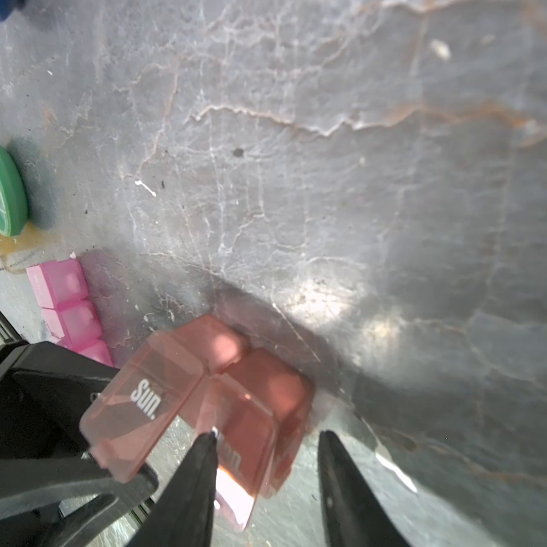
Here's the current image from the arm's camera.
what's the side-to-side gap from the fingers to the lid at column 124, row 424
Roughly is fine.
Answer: It's 2 inches left.
